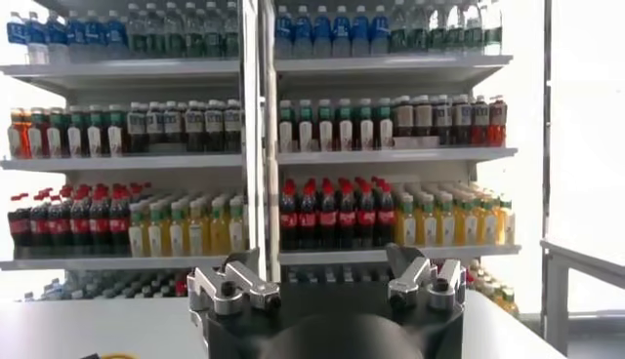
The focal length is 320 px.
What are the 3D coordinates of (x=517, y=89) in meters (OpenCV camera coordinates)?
(0.994, -0.466, 1.588)

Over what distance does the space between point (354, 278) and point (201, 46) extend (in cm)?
106.5

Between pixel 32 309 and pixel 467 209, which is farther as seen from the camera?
pixel 467 209

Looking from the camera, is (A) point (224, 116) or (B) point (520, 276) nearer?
(A) point (224, 116)

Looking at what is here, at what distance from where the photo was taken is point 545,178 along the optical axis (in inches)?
41.55

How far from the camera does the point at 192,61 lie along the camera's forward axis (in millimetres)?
1157

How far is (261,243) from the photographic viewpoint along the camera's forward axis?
1.050 m

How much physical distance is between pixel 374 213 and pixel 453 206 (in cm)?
29.2

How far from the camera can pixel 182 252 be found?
1.161m

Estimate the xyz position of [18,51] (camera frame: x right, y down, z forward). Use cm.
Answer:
(-111.3, -49.4, 120.4)

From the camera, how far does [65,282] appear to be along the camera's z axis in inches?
51.12

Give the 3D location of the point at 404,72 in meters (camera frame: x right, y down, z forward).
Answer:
(0.349, -0.435, 1.268)

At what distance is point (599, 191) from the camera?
167.0 centimetres

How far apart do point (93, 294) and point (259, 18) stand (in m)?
1.173

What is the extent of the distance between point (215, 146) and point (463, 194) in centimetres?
92.8

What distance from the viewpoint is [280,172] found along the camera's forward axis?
1455mm

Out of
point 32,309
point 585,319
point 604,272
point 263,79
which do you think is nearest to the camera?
point 32,309

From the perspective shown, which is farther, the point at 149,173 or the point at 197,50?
the point at 149,173

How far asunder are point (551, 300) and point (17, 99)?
8.473 feet

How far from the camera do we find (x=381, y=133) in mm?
1183

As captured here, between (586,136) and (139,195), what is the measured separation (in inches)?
84.67

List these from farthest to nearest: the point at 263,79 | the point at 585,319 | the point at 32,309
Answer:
the point at 585,319 → the point at 263,79 → the point at 32,309

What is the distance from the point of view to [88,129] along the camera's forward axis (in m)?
1.172
